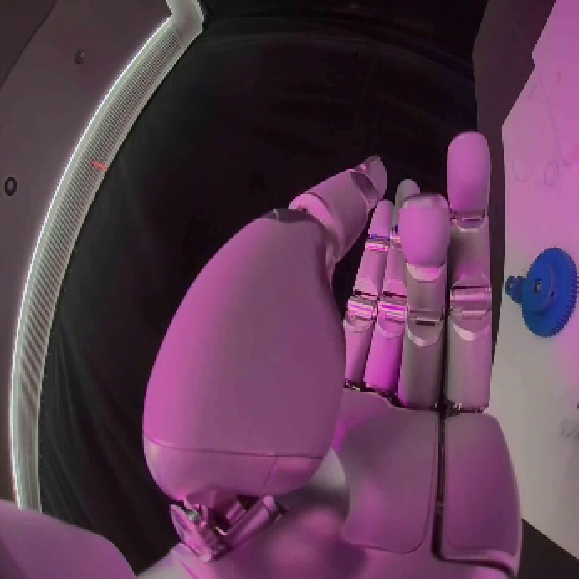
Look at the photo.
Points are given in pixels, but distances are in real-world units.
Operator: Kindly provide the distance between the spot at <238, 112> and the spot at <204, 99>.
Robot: roughly 261 mm
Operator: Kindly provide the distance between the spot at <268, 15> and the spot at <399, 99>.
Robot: roughly 971 mm
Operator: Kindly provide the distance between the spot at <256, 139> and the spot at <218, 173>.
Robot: roughly 170 mm
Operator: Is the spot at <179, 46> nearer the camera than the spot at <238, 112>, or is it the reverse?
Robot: the spot at <238, 112>
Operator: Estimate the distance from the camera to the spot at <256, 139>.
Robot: roughly 751 mm
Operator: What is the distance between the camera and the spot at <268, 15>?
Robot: roughly 947 mm
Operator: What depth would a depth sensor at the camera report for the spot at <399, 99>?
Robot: roughly 623 mm
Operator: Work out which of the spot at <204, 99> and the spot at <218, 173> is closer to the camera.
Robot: the spot at <218, 173>
